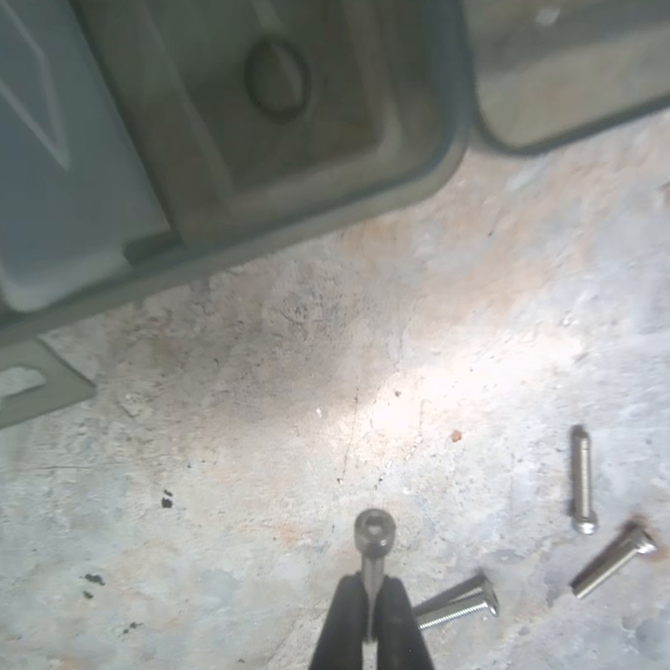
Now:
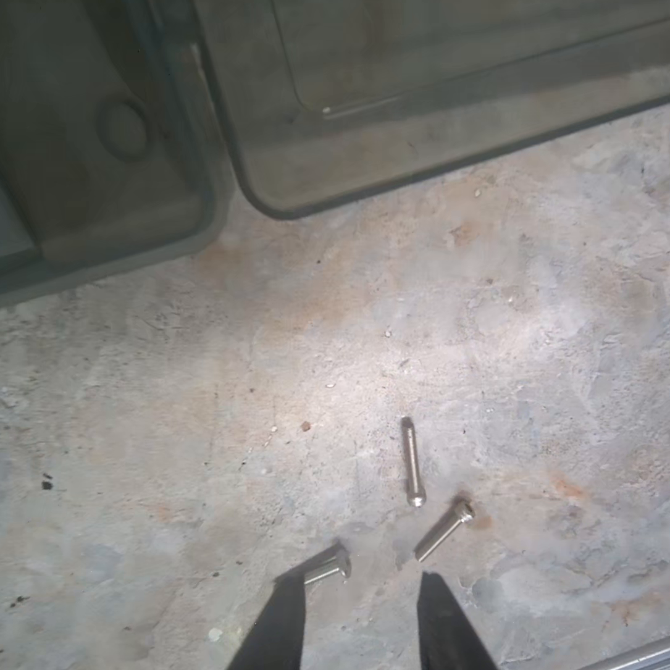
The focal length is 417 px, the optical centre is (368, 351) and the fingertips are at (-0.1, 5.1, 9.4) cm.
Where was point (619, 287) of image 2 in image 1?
out of view
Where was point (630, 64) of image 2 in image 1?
out of view
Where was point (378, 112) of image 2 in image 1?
[589, 31]
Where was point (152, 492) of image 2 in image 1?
[277, 511]
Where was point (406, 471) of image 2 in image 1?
[572, 490]
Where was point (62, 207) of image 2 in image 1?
[200, 180]
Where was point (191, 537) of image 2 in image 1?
[316, 563]
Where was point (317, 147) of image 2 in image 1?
[504, 84]
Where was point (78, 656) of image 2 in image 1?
out of view
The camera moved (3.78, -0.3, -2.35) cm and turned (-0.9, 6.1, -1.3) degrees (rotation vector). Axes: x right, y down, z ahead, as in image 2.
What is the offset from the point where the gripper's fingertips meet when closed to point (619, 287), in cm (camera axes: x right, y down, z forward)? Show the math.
Match in image 1: out of view, so can't triangulate
Depth ≈ 15.5 cm
Right of the camera ≈ 9.4 cm
Down from the camera ≈ -2.2 cm
Offset = (right, down, depth) − fingertips = (9.4, -2.2, 15.5) − (-0.1, 5.1, 9.4) = (9.5, -7.3, 6.1) cm
Between the fingers? no
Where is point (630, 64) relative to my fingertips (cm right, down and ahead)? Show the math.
Match in image 1: out of view, so can't triangulate
Depth ≈ 12.6 cm
Right of the camera ≈ 8.0 cm
Down from the camera ≈ -8.2 cm
Offset = (right, down, depth) − fingertips = (8.0, -8.2, 12.6) − (-0.1, 5.1, 9.4) = (8.1, -13.3, 3.2) cm
Between the fingers? no
